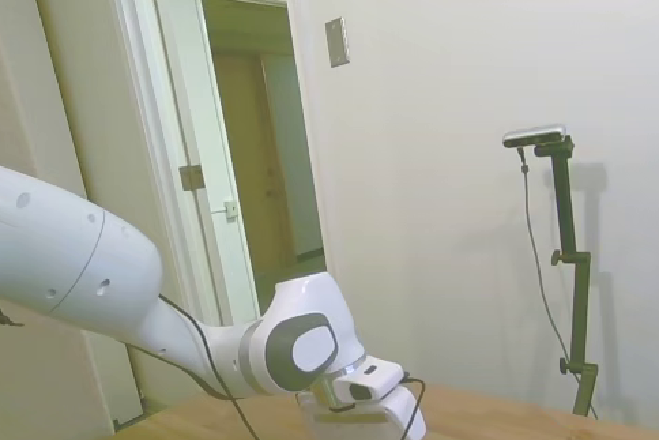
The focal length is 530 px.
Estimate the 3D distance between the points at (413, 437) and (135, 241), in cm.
39.9
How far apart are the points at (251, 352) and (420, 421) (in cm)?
23.5
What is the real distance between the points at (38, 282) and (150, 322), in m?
0.17
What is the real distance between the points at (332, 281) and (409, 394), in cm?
17.7
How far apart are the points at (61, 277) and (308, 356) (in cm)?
27.4
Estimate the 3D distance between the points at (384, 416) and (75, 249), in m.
0.41
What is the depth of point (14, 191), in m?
0.42
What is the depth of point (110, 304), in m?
0.47
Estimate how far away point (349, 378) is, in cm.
68.7
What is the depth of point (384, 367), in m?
0.70
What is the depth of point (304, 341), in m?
0.62
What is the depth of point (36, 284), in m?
0.43
